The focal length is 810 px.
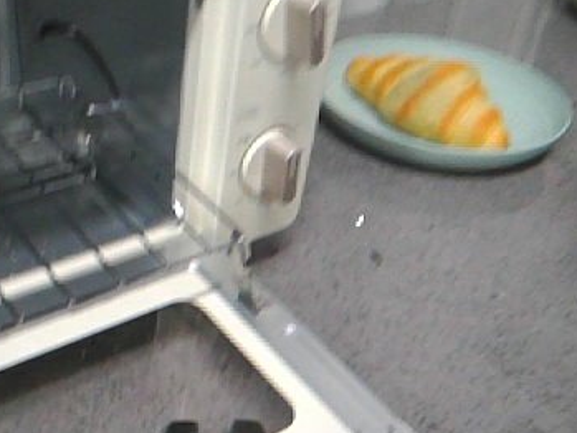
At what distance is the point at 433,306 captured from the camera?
0.466m

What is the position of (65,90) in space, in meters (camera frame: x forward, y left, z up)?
(0.473, 0.131, 0.074)

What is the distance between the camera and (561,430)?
400mm

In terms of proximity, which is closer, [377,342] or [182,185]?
[182,185]

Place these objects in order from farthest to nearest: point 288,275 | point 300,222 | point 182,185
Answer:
point 300,222
point 288,275
point 182,185

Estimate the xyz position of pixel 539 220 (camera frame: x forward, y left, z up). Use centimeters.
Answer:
(55.6, -16.4, -0.3)

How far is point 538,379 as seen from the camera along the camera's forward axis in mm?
428

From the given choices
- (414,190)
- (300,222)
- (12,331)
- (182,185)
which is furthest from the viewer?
(414,190)

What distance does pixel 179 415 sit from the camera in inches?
14.67

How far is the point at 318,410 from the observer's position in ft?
1.119

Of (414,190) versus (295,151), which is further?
(414,190)

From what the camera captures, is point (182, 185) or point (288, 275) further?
point (288, 275)

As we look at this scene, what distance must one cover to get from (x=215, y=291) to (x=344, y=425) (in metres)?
0.092

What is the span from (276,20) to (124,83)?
105 millimetres

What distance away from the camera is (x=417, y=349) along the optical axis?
434 mm

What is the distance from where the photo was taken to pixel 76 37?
0.447 meters

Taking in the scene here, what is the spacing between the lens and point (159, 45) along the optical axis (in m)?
0.395

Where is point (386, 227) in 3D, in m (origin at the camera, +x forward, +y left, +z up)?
(0.528, -0.062, -0.007)

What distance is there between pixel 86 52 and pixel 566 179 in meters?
0.353

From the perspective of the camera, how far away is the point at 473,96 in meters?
0.604

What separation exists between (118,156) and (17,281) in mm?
109

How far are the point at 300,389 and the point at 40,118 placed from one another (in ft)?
0.819

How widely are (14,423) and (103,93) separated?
0.614ft
